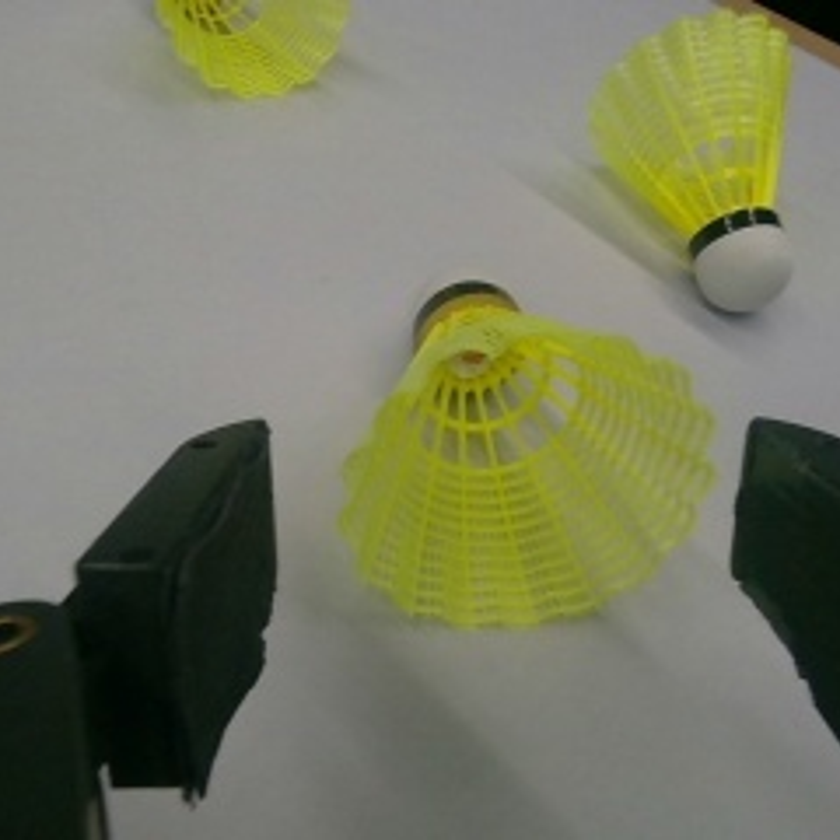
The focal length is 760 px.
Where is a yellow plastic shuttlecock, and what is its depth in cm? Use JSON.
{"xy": [691, 96], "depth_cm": 21.9}
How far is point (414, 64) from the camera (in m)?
0.29
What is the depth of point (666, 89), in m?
0.22
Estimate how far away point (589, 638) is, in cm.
15.2
